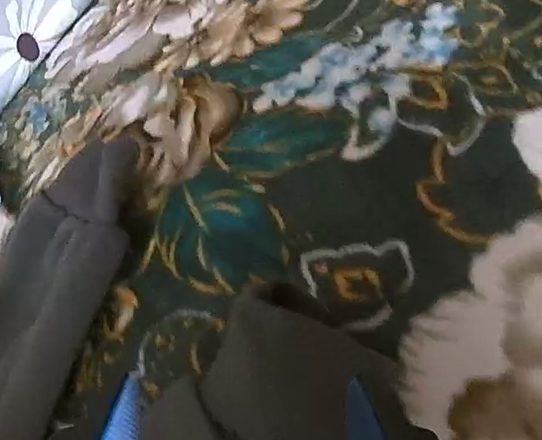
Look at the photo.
Operator: How much distance separates the camera from the spot at pixel <273, 181> (inches)? Leave out the unit.
Robot: 11.2
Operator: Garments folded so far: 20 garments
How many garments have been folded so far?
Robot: 20 garments
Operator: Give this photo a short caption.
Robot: Grey cloth on patterned fabric
Operator: How far does the floral bedspread @ <529, 35> lie from the point of view of this shot (inches)? Leave out the unit.
Robot: 9.3
Operator: Figure out the depth difference between the spot at pixel <41, 65> and the closer spot at pixel <134, 290>
Report lengths in inches. Leave out the unit.
Robot: 11.3
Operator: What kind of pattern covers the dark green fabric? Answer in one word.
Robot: Floral
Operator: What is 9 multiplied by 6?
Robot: Nine multiplied by six is 54.
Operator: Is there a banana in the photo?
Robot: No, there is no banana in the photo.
Operator: Say the depth of the spot at pixel <442, 37>. Report lengths in inches. Leave out the unit.
Robot: 10.5
